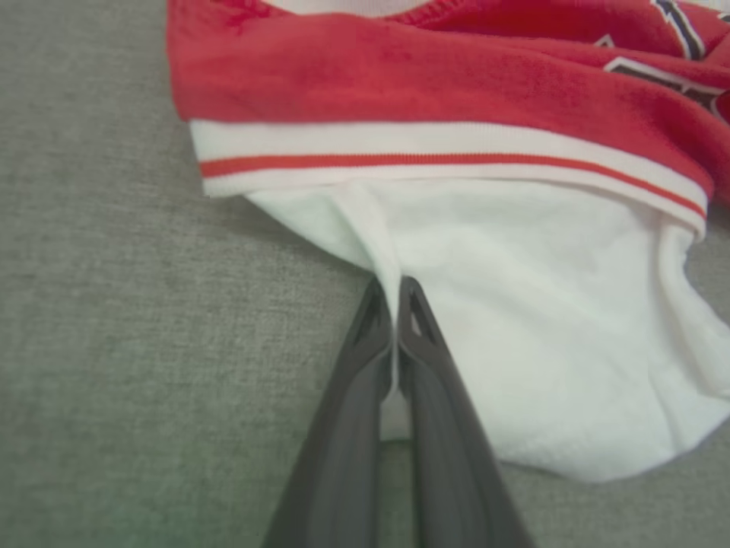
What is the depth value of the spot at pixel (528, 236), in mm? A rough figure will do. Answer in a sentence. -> It's roughly 106 mm from the lens.
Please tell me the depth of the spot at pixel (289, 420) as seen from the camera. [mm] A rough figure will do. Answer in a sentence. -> It's roughly 88 mm from the lens.
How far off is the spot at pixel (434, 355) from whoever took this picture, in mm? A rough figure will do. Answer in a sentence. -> The spot at pixel (434, 355) sits about 76 mm away.
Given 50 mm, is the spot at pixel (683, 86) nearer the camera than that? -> Nope
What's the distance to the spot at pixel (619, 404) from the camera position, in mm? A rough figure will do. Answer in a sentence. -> It's roughly 92 mm from the lens.
